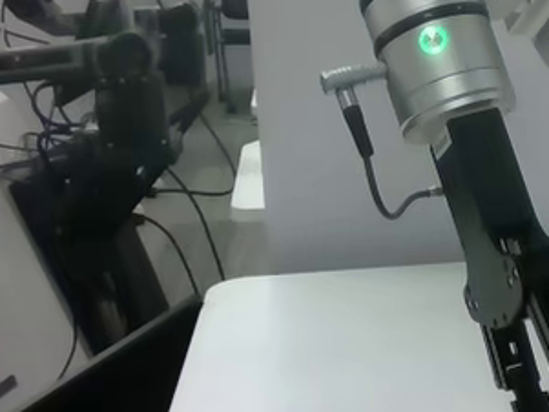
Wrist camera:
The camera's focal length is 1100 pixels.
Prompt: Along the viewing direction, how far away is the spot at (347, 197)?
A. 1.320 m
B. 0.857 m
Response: B

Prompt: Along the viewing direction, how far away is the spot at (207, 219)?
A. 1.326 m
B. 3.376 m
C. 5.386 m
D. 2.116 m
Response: D

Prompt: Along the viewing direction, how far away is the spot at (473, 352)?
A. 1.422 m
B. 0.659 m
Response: B

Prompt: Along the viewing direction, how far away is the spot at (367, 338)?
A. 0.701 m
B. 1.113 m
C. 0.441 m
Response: A

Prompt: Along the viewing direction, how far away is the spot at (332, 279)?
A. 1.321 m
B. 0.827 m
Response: B

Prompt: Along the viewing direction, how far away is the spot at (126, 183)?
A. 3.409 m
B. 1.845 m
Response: B

